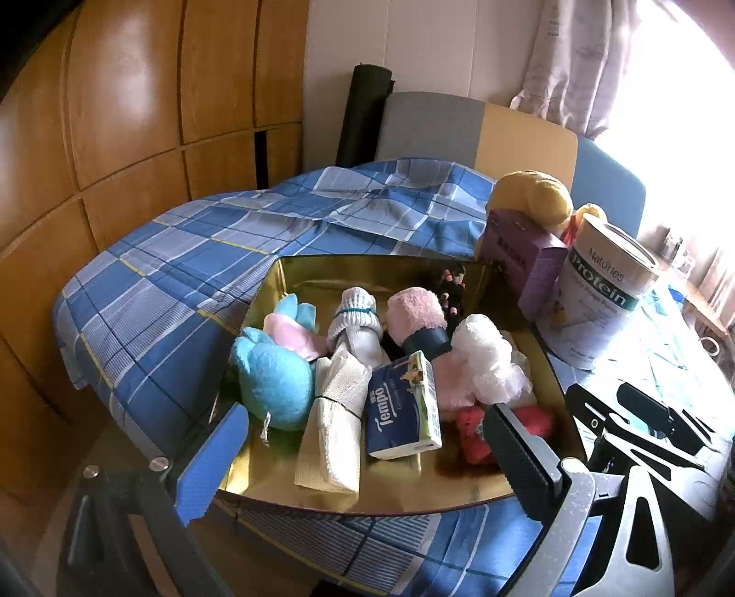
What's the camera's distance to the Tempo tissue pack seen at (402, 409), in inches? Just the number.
7.5
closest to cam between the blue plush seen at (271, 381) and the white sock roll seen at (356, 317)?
blue plush
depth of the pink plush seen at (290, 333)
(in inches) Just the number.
9.6
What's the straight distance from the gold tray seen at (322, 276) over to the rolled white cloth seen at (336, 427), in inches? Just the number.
8.6
